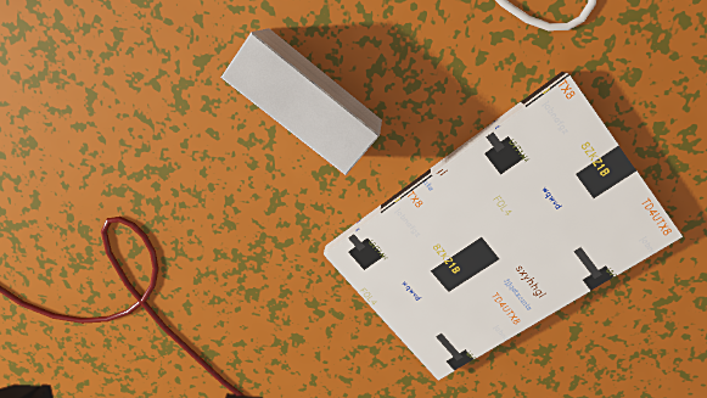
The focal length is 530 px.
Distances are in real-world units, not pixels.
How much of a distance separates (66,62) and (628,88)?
34.6 centimetres

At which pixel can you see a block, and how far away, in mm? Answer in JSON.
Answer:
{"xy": [303, 99], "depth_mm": 290}

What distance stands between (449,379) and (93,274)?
0.908 feet

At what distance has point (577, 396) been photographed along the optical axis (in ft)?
1.285

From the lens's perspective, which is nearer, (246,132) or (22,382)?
(246,132)

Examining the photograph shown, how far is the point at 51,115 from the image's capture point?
349 millimetres

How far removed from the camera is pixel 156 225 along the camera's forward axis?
14.62 inches

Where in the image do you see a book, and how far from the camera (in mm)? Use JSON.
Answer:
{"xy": [504, 230], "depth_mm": 337}

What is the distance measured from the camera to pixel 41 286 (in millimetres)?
398

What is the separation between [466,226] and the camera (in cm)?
33.8

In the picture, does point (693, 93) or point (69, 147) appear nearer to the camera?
point (693, 93)

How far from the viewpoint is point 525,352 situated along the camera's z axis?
382mm

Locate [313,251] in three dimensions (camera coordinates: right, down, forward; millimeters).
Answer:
(-28, 36, 368)

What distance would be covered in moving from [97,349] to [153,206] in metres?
0.139

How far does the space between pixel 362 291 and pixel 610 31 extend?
0.719 feet

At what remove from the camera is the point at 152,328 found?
0.402 metres

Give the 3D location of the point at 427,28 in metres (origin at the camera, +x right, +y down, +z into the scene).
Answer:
(0.043, -0.100, 0.311)

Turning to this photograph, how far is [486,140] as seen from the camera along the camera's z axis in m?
0.318
